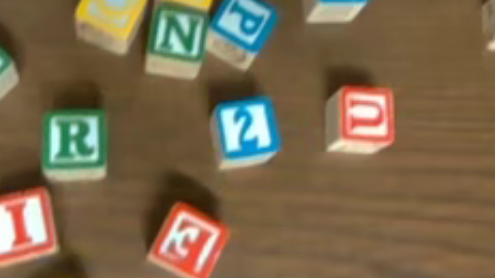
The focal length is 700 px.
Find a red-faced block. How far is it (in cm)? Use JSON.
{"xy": [16, 227], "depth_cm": 32.3}
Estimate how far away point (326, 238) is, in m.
0.384
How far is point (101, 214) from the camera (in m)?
0.361
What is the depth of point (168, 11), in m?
0.373
